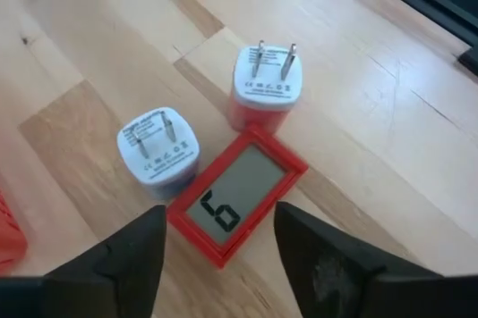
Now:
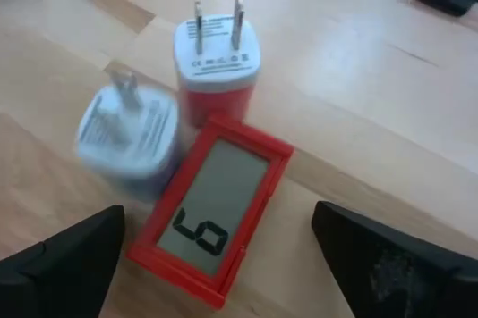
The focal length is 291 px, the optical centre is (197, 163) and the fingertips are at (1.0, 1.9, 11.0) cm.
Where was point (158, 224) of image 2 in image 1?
[191, 198]
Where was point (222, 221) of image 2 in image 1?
[237, 207]
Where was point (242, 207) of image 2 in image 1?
[256, 201]
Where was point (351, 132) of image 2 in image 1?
[361, 165]
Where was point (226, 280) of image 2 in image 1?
[229, 250]
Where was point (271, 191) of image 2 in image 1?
[281, 195]
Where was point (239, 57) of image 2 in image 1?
[283, 87]
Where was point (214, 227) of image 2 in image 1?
[231, 210]
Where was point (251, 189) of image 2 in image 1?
[266, 189]
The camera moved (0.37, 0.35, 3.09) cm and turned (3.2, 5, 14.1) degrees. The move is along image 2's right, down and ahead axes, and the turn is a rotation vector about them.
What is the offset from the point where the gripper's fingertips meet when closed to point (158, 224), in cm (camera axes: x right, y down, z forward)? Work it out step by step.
In image 1: (191, 198)
Lens distortion: small
Corrected for the turn = (191, 198) rotated by (-3.2, -5, -14.1) degrees = (176, 218)
Disparity in x = 176 - 158 = 18 px
Pixels from centre = 176 - 197 = -21 px
Depth = (focal length * move right - pixels from centre * move ahead) / disparity = (291 * 0.37 - (-21) * 3.09) / 18 = (107.67 - (-64.89)) / 18 = 172.56 / 18 = 9.6 cm
Right of the camera = (x - centre x) * depth / focal length = (158 - 197) * 9.6 / 291 = -1.3 cm
Down from the camera = (y - centre y) * depth / focal length = (224 - 163) * 9.6 / 291 = 2.0 cm
From the fingertips = (right, down, depth) - fingertips = (-1.3, 2.0, 9.6) - (1.0, 1.9, 11.0) = (-2.3, 0.1, -1.4) cm
Is that point where the fingertips would close? maybe
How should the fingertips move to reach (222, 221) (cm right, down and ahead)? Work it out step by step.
In image 1: (237, 207)
Lens distortion: small
Corrected for the turn = (237, 207) rotated by (-3.2, -5, -14.1) degrees = (223, 215)
Disparity in y = 215 - 221 = -6 px, too small to triangulate
Estimated depth ≈ 9.8 cm
Right of the camera = (x - centre x) * depth / focal length = (222 - 197) * 9.8 / 291 = 0.8 cm
Down from the camera = (y - centre y) * depth / focal length = (221 - 163) * 9.8 / 291 = 2.0 cm
From the fingertips = (right, down, depth) - fingertips = (0.8, 2.0, 9.8) - (1.0, 1.9, 11.0) = (-0.2, 0.1, -1.2) cm
Is that point where the fingertips would close? yes
